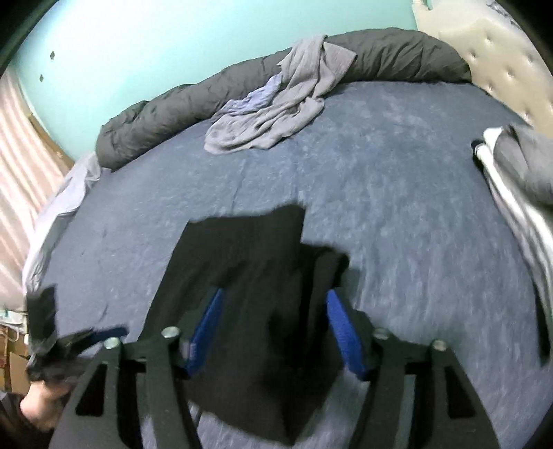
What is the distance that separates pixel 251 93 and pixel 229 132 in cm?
19.9

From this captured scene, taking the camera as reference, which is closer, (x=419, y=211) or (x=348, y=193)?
(x=419, y=211)

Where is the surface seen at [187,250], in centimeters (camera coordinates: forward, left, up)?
(24.6, 10.9, -2.0)

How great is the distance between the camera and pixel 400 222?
0.253m

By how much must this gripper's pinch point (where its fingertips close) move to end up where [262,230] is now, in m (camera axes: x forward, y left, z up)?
(0.088, 0.014, 0.040)

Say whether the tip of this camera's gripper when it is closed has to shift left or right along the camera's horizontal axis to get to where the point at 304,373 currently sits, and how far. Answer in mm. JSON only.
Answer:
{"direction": "right", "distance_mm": 27}

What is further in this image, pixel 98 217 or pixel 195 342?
pixel 98 217

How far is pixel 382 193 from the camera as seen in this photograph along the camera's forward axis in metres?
0.290

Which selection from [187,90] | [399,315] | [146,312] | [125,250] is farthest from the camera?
[187,90]

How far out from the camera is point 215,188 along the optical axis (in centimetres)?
42.9

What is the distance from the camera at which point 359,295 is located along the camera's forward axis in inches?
8.71

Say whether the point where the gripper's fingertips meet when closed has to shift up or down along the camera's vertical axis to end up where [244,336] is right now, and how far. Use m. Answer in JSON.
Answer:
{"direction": "down", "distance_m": 0.053}

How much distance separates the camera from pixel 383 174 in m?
0.311

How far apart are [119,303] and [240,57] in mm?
1103

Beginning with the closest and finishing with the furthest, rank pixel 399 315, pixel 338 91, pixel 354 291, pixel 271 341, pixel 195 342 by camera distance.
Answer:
pixel 195 342, pixel 271 341, pixel 399 315, pixel 354 291, pixel 338 91

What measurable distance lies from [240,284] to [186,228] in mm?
116

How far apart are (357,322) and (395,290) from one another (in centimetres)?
16.6

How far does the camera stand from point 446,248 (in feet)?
0.676

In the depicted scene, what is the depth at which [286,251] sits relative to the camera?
19.6cm

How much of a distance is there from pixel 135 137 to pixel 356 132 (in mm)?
905

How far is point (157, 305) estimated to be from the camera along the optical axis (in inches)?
9.25

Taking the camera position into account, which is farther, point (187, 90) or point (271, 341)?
point (187, 90)

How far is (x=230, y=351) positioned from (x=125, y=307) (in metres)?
0.267

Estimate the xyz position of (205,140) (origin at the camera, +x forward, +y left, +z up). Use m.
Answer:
(0.587, 0.219, 0.295)

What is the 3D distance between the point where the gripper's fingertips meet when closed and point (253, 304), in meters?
0.063

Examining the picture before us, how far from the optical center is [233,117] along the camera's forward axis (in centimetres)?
59.1

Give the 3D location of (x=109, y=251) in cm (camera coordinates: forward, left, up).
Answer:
(42.7, 43.7, -4.4)
